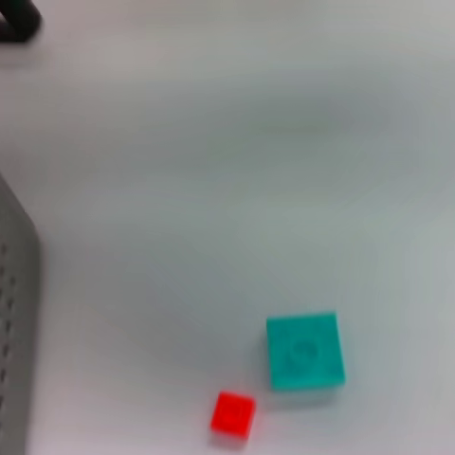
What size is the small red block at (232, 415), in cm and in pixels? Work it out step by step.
Real span ≈ 1.6 cm
Edge pixels: (228, 434), (238, 396)
Span in the image = sqrt((238 - 228)^2 + (434 - 396)^2) = 39 px
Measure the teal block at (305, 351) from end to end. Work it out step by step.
Real span ≈ 3.1 cm
Edge pixels: (302, 315), (308, 387)
Span in the image = sqrt((308 - 302)^2 + (387 - 315)^2) = 72 px
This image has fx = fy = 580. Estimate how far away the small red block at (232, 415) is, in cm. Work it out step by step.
Depth = focal length * real span / span in the image = 580 * 1.6 / 39 = 23.8 cm
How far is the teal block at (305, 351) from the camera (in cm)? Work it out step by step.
Depth = focal length * real span / span in the image = 580 * 3.1 / 72 = 25.0 cm
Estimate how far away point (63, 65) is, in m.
0.361
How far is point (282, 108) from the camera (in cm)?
32.8
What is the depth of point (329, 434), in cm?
24.3
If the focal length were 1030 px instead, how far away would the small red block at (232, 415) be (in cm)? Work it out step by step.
Depth = focal length * real span / span in the image = 1030 * 1.6 / 39 = 42.3 cm
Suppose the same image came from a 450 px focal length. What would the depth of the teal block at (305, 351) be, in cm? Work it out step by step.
Depth = focal length * real span / span in the image = 450 * 3.1 / 72 = 19.4 cm
